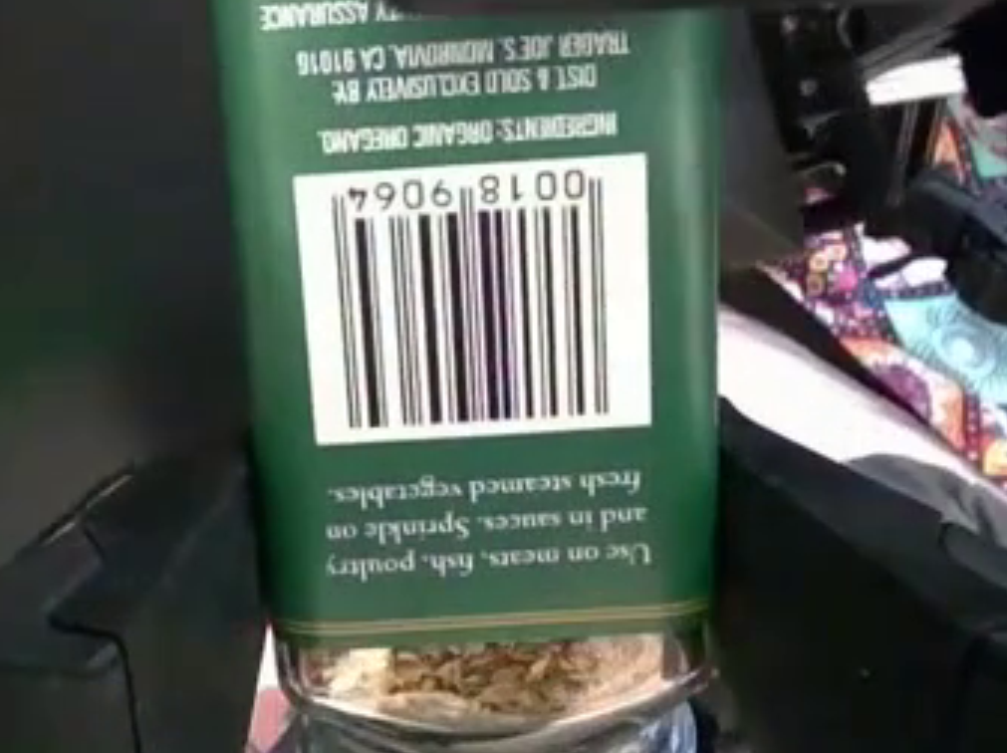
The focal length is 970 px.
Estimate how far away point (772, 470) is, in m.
0.084
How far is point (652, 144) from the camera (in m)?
0.075
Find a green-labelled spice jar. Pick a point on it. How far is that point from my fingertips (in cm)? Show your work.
Where the fingertips would meet: at (472, 450), depth: about 11.0 cm
Green-labelled spice jar: at (461, 273), depth: about 7.7 cm
Forward = object depth - fingertip depth = 7.7 - 11.0 = -3.3 cm
Right of the fingertips: about -0.4 cm
Down from the fingertips: about -2.0 cm
Straight-line distance = sqrt(forward^2 + right^2 + down^2) = sqrt((-3.3)^2 + (-0.4)^2 + (-2.0)^2) = 3.9 cm
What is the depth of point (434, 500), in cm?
8.1
